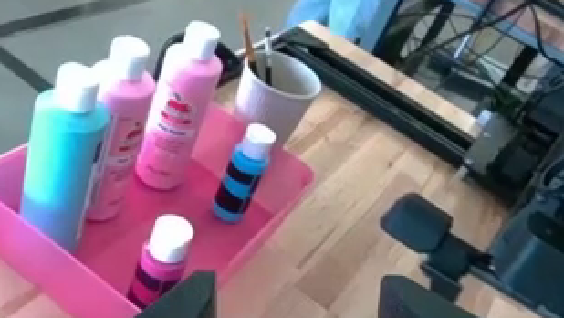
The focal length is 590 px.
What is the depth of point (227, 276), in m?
0.502
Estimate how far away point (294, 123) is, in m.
0.610
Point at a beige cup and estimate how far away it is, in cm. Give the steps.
Pixel: (272, 105)
Edge pixels: (244, 72), (304, 114)
Span in pixels = sqrt((304 - 244)^2 + (114 - 72)^2) = 73 px
Physical span: about 7.3 cm
Distance = focal length * physical span / span in pixels = 590 * 7.3 / 73 = 59.0 cm
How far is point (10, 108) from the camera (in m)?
1.925
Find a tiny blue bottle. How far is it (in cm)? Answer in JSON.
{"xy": [252, 150], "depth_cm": 52.2}
